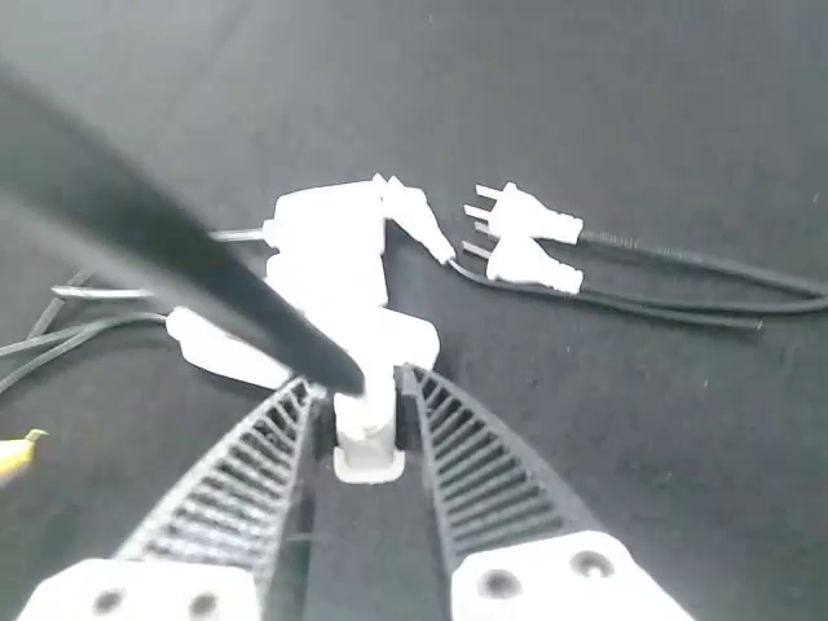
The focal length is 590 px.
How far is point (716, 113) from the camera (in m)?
0.287
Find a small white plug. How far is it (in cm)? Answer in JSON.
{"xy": [519, 261], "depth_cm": 25.4}
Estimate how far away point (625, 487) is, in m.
0.208
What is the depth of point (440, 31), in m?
0.357
